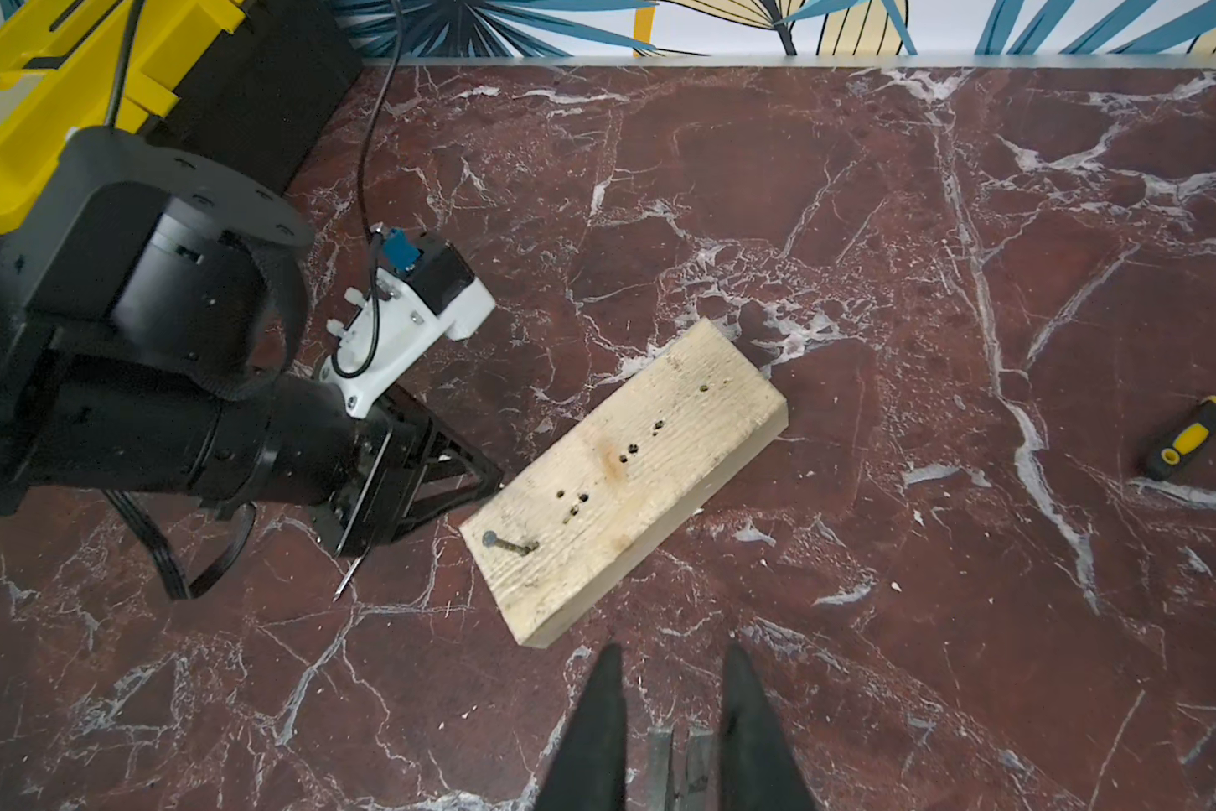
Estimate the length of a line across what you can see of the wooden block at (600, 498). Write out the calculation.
True size ~ 20.0 cm
Opposite edges: (494, 596), (749, 362)
Size in the image = sqrt((749 - 494)**2 + (596 - 362)**2) = 346 px
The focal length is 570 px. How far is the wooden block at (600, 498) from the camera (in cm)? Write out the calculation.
Depth = focal length * true size / size in the image = 570 * 20.0 / 346 = 32.9 cm
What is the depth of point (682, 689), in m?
0.081
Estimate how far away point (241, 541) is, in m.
0.377
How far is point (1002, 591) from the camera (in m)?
0.313
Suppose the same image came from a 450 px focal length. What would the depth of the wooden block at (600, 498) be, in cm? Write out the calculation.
Depth = focal length * true size / size in the image = 450 * 20.0 / 346 = 26.0 cm
